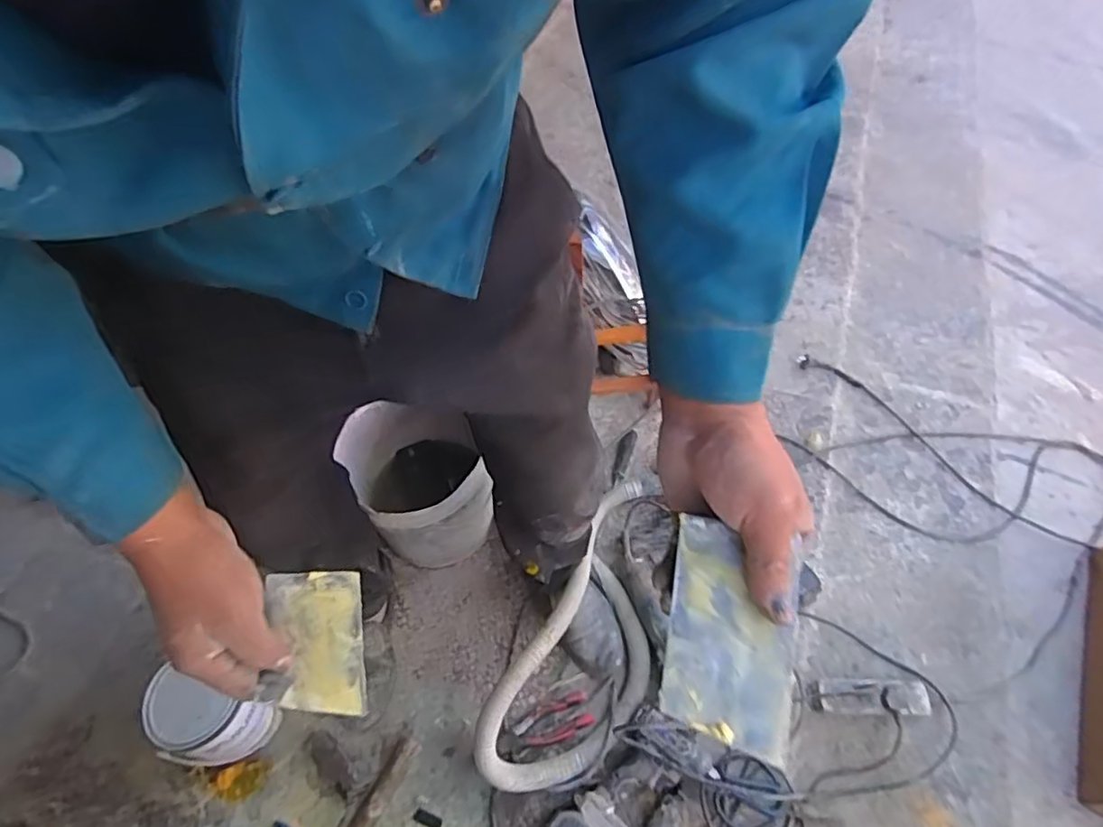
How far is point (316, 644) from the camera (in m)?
0.476
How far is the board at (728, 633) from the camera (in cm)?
36.4
